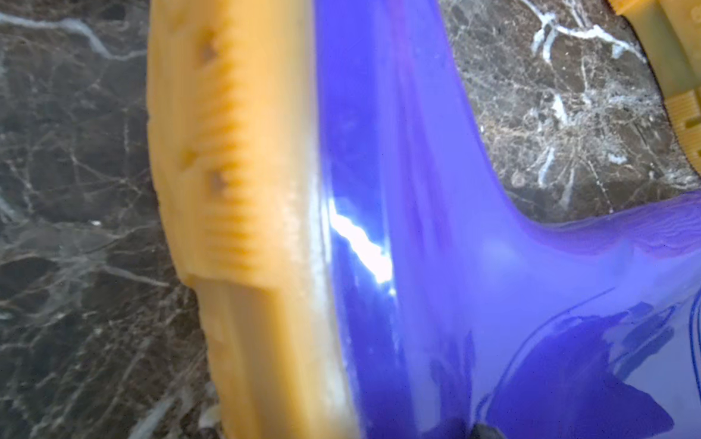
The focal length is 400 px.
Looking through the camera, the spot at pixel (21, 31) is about 4.4 in away.
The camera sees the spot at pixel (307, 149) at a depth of 2.6 in.
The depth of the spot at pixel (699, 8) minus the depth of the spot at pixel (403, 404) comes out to 5.8 in.
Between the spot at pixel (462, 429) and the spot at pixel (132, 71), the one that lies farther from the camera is the spot at pixel (132, 71).
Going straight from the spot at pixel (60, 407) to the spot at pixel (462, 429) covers 4.0 in.
